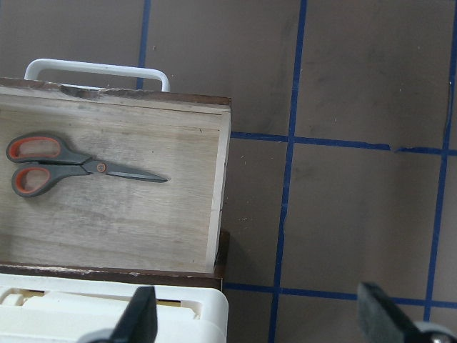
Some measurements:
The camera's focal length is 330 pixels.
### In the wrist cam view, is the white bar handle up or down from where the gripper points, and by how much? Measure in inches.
6.3 up

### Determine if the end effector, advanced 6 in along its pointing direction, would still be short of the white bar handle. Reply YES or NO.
YES

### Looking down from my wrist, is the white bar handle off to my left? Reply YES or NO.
YES

